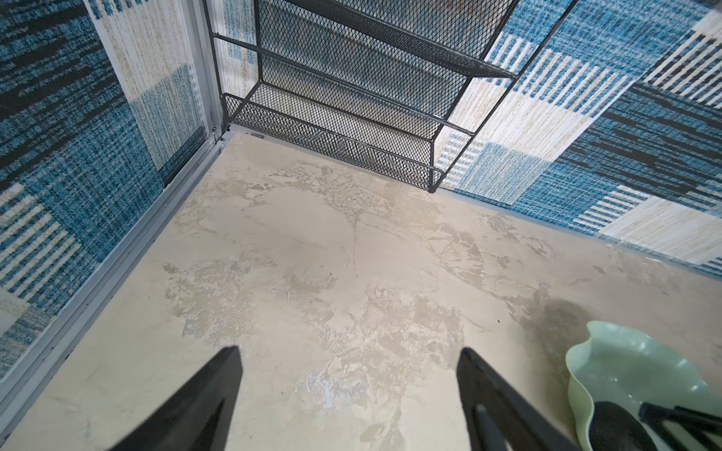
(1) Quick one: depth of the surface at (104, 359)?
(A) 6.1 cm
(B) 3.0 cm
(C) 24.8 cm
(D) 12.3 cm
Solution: (C) 24.8 cm
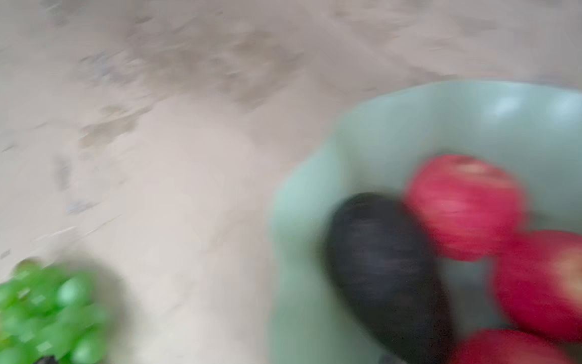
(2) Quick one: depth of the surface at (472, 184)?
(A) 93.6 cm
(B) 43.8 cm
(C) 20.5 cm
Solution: (C) 20.5 cm
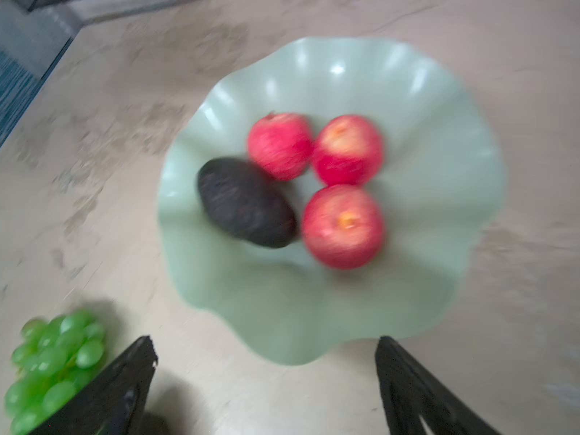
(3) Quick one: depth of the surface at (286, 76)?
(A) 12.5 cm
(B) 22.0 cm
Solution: (B) 22.0 cm
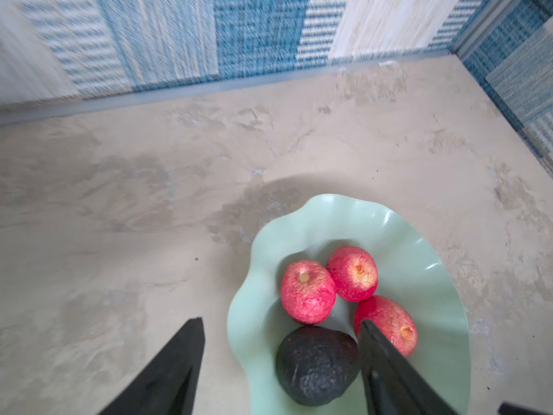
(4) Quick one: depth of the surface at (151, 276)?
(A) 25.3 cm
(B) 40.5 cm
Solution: (A) 25.3 cm
